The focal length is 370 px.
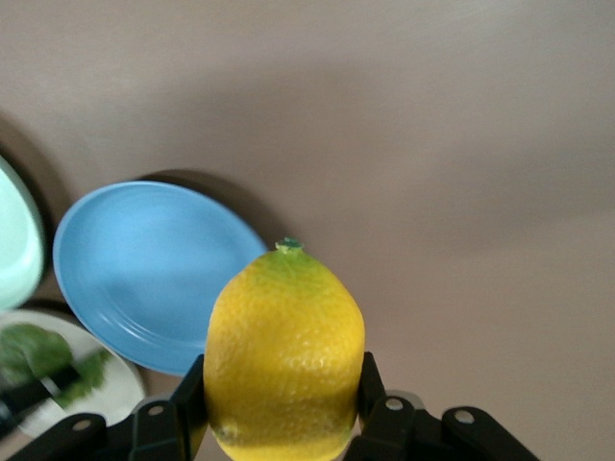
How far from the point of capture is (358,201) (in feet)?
0.969

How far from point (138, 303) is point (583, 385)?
1.424 ft

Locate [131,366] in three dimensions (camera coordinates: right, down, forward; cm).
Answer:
(-19.5, 14.6, 40.2)

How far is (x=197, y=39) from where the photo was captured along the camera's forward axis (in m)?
0.256

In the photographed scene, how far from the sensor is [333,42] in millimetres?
247

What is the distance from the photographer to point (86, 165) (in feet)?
1.015

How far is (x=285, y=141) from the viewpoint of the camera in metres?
0.281

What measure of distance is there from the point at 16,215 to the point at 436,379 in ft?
1.386

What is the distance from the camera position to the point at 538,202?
279 millimetres

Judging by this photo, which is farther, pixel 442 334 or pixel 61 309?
pixel 61 309

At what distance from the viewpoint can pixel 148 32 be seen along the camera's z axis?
0.258 m

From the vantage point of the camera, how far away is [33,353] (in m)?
0.395

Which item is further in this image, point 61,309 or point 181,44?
point 61,309

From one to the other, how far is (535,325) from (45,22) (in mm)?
457

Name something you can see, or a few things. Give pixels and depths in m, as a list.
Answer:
- blue plate (144, 275): 0.343 m
- lemon (284, 352): 0.119 m

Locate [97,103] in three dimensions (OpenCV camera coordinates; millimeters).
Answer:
(-164, -99, 284)

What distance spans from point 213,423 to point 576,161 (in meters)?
0.285

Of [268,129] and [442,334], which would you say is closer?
[268,129]
